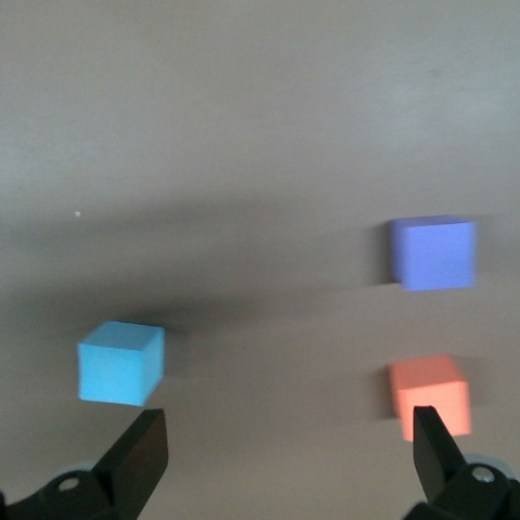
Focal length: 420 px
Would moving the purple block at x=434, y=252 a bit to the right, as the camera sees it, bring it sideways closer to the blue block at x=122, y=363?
No.
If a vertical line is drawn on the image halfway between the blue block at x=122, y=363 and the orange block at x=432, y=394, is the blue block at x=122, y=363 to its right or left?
Left.
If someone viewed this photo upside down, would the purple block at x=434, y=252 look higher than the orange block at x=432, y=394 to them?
No.
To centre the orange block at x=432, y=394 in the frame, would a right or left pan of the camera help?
Right.
